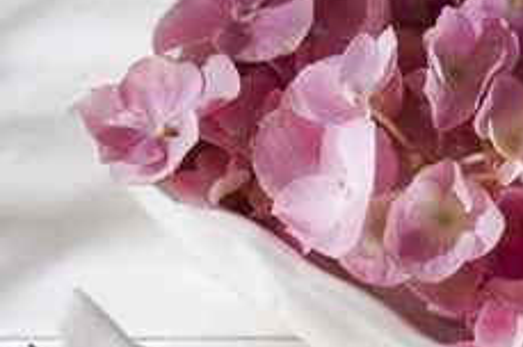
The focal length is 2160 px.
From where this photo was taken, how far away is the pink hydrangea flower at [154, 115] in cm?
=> That's 44.6 cm.
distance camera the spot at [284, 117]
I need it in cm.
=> 43.3 cm, roughly.
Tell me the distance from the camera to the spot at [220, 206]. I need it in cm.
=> Somewhere near 44.8 cm.
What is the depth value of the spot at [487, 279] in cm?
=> 43.5 cm from the camera.
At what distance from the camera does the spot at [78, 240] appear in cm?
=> 50.3 cm from the camera.
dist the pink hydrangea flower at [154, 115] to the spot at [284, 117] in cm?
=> Best guess: 3.1 cm.
